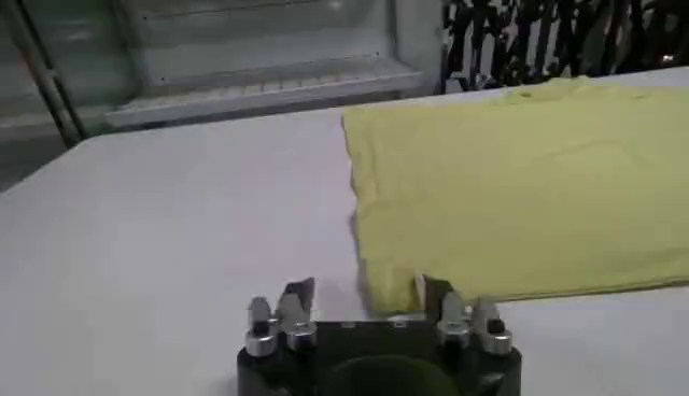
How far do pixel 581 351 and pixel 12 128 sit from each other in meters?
1.229

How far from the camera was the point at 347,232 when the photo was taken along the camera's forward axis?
0.946ft

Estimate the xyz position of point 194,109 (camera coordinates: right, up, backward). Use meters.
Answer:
(-0.422, 0.260, -0.987)

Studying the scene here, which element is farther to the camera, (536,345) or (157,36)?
(157,36)

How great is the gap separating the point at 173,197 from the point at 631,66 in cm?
151.7

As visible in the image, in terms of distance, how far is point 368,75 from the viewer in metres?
1.119

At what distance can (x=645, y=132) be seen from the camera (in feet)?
1.322

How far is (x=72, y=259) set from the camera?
29.0 centimetres

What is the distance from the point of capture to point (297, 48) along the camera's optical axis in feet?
4.221

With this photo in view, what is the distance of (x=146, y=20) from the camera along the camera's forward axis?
1.170 meters

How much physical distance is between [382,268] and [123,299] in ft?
0.591

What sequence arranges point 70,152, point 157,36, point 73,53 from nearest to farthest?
1. point 70,152
2. point 73,53
3. point 157,36

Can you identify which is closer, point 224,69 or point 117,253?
point 117,253

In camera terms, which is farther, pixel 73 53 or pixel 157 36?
pixel 157 36

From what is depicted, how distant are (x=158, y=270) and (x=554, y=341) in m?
0.266

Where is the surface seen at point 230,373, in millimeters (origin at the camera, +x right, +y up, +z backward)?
(-61, -91, -187)

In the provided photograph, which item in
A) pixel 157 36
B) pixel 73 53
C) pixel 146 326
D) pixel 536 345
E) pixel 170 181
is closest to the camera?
pixel 536 345

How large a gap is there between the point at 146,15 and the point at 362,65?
73.1cm

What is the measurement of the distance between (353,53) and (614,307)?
129.1 cm

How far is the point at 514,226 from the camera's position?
27.4cm

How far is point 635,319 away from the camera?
195 mm

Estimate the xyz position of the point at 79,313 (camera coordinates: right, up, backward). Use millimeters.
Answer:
(-178, -74, -236)

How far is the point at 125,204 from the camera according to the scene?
367 millimetres
